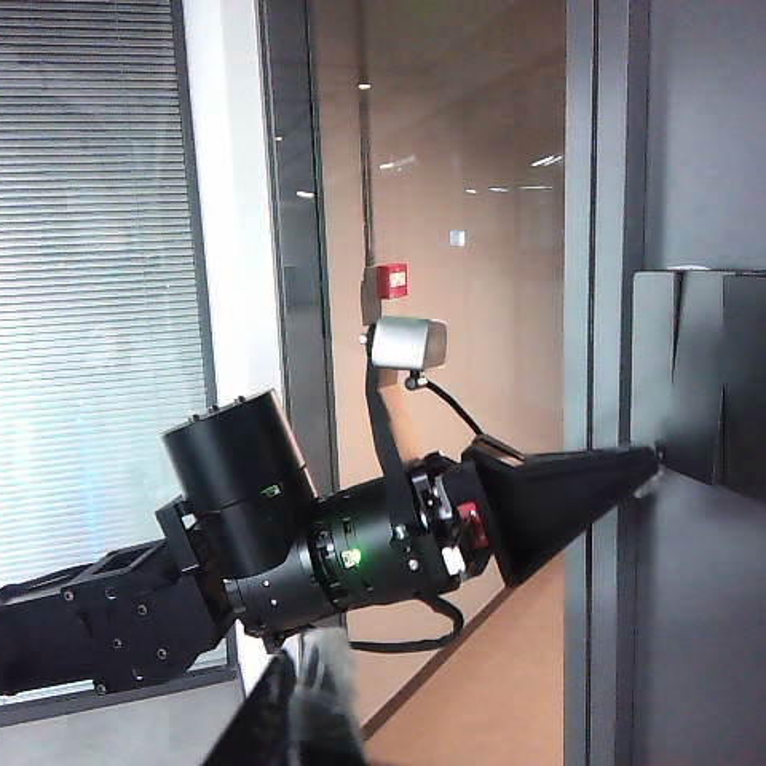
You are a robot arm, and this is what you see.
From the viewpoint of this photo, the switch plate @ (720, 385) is 0.289 meters away.
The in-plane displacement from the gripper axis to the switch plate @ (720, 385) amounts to 0.144 meters right and 0.071 meters down.
